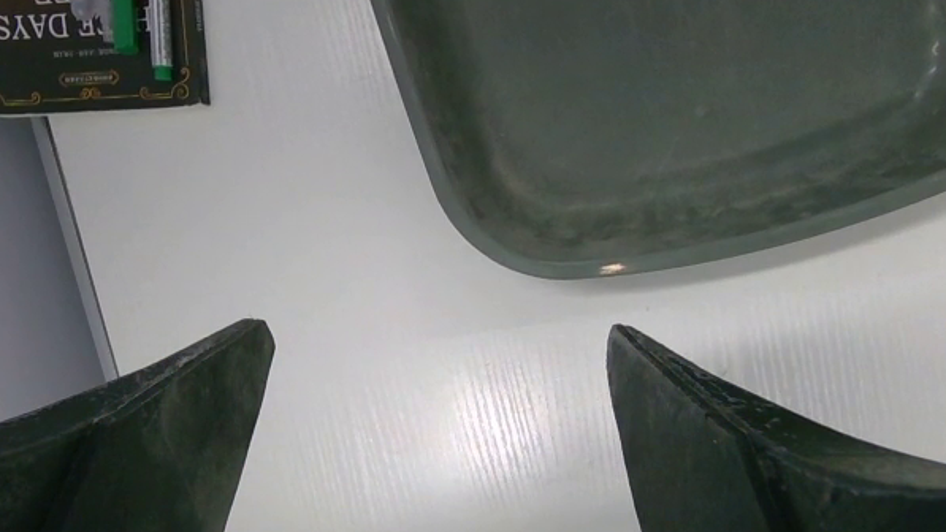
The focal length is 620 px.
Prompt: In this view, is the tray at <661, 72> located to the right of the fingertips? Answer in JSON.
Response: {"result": true}

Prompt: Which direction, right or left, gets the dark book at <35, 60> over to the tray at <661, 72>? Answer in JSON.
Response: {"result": "right"}

